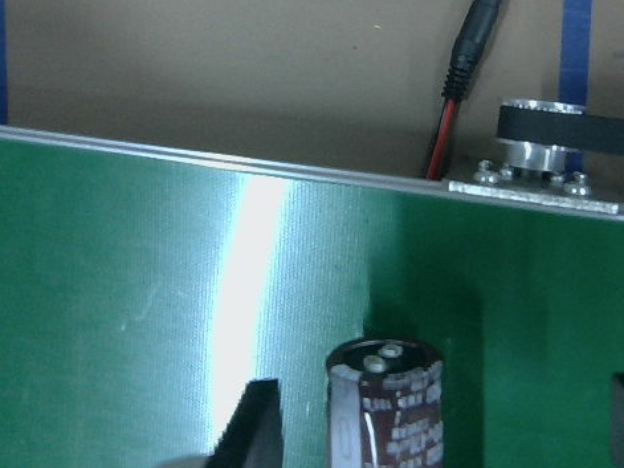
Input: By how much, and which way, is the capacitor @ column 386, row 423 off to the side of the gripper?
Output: 1.4 centimetres left
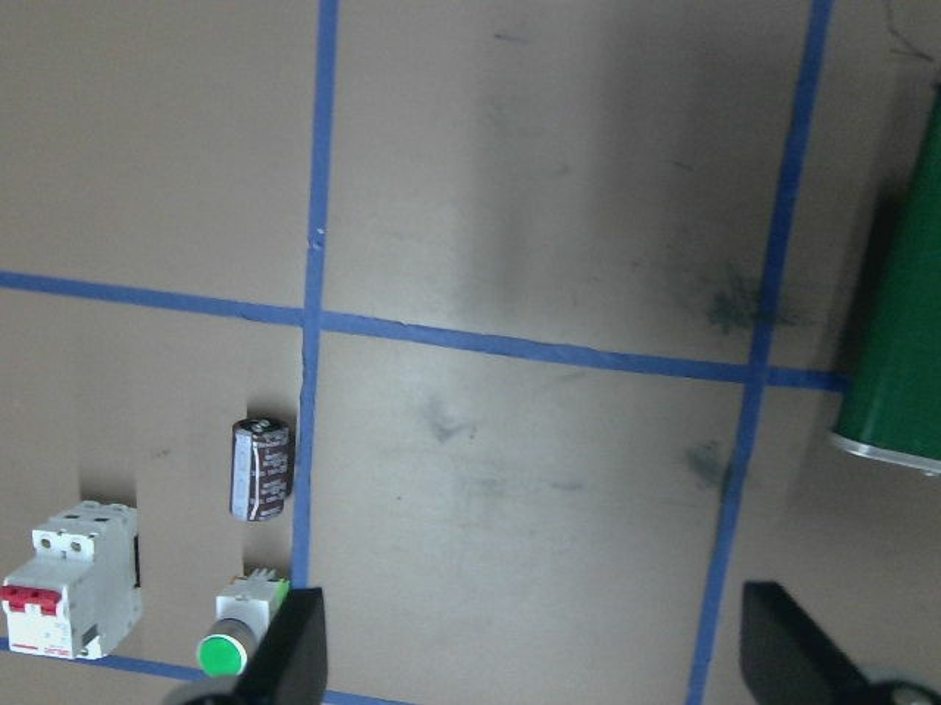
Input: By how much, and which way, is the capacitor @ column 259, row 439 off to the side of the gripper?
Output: 13.0 centimetres left
